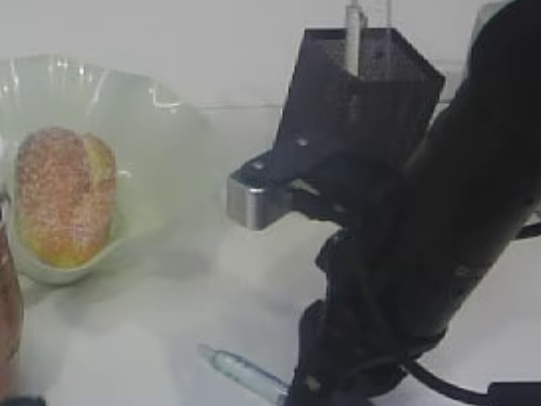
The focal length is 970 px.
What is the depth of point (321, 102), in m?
0.644
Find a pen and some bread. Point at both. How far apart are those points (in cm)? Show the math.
Pen: pixel (225, 361), depth: about 54.8 cm
Bread: pixel (66, 170), depth: about 56.8 cm
Offset across the image: about 14.1 cm
Depth offset = 56.8 - 54.8 = 2.0 cm
Distance = sqrt(offset across the image^2 + depth offset^2) = sqrt(14.1^2 + 2.0^2) = 14.2 cm
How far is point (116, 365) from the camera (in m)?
0.536
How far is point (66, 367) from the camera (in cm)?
52.9
